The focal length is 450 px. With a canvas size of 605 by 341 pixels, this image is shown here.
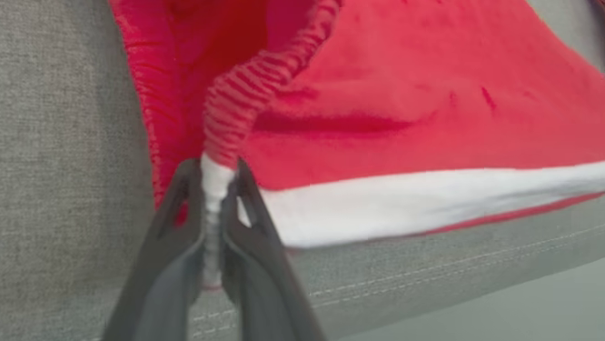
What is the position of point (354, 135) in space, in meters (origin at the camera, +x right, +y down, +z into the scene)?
(0.020, -0.014, 0.190)

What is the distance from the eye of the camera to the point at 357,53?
0.20 m

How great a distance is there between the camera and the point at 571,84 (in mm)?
294

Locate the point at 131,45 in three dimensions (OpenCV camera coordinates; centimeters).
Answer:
(-5.9, -4.5, 14.7)

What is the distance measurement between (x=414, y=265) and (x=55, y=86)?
7.44 inches

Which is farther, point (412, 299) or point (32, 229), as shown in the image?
point (412, 299)

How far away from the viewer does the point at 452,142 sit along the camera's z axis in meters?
0.22

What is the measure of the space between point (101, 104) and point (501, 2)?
244 mm

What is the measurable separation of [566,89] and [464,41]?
2.88 inches

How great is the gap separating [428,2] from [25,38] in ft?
0.68

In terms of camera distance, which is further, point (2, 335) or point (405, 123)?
point (405, 123)

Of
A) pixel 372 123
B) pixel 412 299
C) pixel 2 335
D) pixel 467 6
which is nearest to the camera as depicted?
pixel 2 335

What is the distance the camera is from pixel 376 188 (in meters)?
0.18

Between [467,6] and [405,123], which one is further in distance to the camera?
[467,6]

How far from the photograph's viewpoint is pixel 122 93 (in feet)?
0.48

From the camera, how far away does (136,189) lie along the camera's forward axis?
0.484ft

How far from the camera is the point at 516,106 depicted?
258 millimetres

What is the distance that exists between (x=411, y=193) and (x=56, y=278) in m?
0.13

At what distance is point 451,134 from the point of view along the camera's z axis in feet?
0.74

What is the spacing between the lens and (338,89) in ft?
0.59

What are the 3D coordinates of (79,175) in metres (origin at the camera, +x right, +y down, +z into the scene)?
(-0.072, 0.002, 0.135)

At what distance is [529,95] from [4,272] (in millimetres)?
272

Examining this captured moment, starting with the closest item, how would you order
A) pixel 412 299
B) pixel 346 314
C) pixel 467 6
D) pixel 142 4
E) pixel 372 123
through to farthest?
pixel 142 4
pixel 372 123
pixel 346 314
pixel 412 299
pixel 467 6
